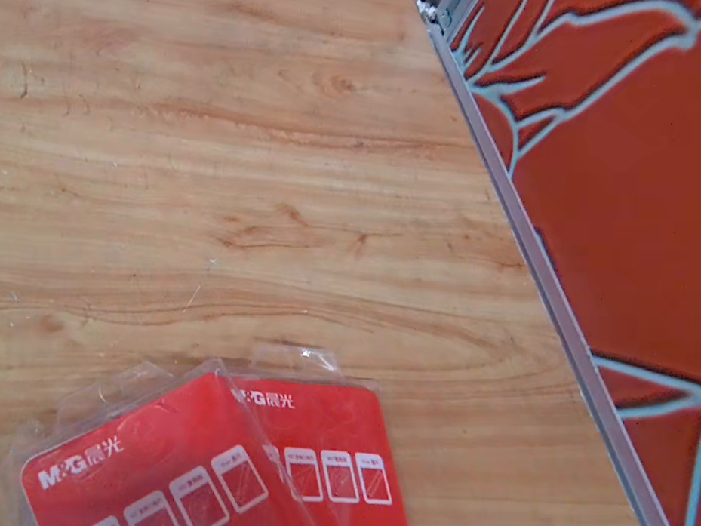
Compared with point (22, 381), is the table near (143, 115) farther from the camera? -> yes
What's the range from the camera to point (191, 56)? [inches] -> about 12.7 in
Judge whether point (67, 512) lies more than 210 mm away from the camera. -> no
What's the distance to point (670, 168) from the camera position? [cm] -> about 36.0 cm
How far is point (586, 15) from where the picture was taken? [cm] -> about 42.2 cm
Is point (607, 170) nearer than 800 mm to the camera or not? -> yes
